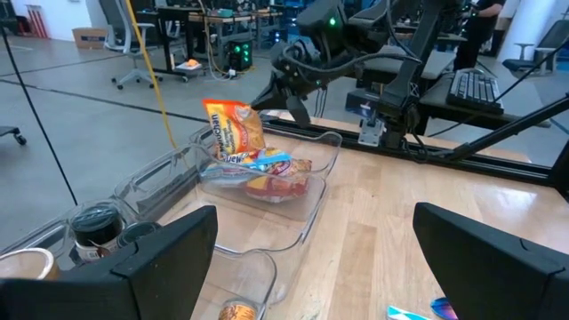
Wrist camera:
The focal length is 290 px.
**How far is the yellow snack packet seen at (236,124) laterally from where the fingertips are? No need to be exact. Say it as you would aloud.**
Left ten centimetres.

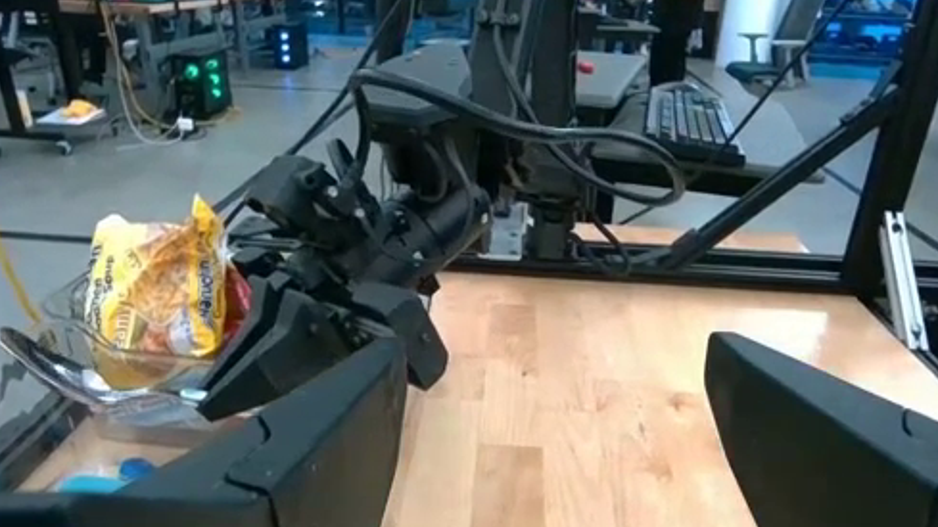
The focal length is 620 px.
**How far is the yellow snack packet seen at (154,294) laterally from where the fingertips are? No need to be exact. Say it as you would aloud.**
Left twenty-five centimetres.

